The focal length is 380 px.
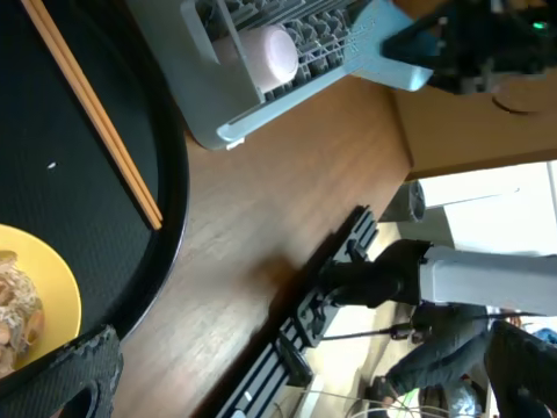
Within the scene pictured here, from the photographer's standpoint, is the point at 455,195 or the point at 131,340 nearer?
the point at 131,340

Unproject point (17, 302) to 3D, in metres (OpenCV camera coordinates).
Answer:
(-0.181, 0.065, 0.273)

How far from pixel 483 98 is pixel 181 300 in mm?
771

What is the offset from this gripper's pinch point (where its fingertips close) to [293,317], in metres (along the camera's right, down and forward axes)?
(0.013, 0.106, 0.391)

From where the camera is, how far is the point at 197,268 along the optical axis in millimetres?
409

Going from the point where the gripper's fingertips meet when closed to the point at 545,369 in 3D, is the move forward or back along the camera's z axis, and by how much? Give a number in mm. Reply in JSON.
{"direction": "back", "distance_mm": 26}

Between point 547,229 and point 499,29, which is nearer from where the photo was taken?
point 499,29

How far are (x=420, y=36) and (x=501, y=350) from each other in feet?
1.148

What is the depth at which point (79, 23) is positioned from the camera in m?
0.344

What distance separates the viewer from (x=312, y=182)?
1.964 feet

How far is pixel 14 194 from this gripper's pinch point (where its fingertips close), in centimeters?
28.4

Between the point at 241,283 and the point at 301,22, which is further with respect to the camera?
the point at 301,22

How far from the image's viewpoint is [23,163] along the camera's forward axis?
0.980 feet

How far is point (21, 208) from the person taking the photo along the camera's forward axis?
0.962 ft

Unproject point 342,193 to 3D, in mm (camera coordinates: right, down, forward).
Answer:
(115, -28, 666)

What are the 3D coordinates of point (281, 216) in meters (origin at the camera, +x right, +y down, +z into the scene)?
(0.005, 0.011, 0.529)

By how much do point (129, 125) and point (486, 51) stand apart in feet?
1.116

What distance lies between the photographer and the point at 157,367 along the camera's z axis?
359 millimetres

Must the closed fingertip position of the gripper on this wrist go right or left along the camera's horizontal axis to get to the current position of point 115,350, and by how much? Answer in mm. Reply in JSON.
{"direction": "left", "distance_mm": 47}

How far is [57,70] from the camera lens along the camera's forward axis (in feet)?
1.069

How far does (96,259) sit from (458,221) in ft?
7.790

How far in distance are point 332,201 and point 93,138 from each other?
39.1 centimetres

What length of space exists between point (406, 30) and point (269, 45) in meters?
0.137

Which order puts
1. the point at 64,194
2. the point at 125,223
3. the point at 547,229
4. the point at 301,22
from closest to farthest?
the point at 64,194
the point at 125,223
the point at 301,22
the point at 547,229

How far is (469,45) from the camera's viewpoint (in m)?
0.333

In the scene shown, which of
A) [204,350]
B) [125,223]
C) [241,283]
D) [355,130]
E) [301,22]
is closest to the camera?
[125,223]

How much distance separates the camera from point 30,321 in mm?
275
